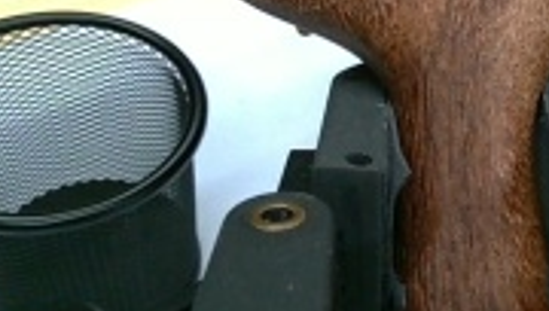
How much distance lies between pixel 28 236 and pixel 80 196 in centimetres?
9.5

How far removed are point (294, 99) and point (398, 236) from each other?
27.6cm

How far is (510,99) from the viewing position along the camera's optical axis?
0.292ft

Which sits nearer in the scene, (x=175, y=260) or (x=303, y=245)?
(x=303, y=245)

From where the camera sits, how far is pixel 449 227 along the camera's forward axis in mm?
87

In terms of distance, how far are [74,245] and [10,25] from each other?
0.082 m

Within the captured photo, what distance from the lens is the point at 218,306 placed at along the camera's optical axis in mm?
64

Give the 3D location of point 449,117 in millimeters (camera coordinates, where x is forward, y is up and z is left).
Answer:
(90, 5, -25)

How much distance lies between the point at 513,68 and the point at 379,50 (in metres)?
0.020

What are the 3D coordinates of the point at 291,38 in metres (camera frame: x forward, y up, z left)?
(0.397, 0.070, -0.011)

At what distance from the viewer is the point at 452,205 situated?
8.8 centimetres

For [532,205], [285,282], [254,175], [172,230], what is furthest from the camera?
[254,175]

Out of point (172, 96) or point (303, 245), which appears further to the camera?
point (172, 96)

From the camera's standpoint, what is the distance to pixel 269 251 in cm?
7.1

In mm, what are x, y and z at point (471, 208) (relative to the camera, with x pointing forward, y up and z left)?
(87, -7, -27)

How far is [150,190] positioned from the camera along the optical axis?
0.662 ft

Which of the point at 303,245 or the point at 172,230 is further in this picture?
the point at 172,230

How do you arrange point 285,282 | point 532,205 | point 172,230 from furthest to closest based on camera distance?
point 172,230 > point 532,205 > point 285,282

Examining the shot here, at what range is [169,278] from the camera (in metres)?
0.261

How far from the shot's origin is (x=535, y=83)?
90mm

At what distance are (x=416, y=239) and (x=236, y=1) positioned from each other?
0.343 m

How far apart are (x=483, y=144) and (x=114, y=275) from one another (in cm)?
16.7

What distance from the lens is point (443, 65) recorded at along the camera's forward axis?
0.091 m
